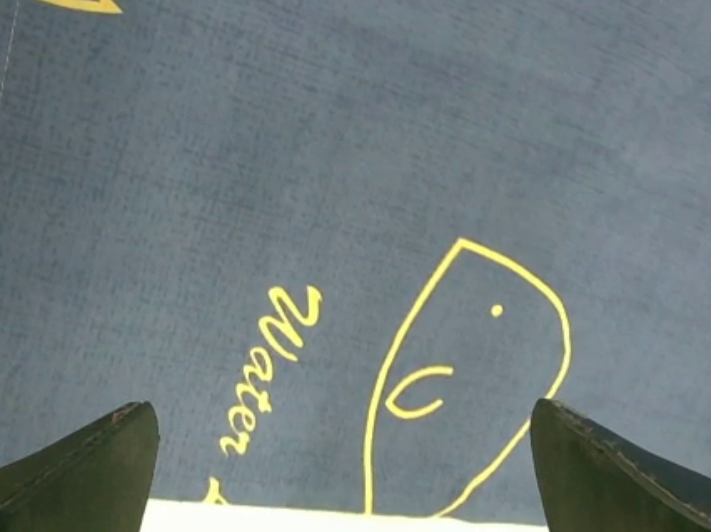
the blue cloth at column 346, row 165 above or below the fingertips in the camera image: above
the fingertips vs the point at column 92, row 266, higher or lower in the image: lower
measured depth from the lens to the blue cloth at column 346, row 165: 0.279m
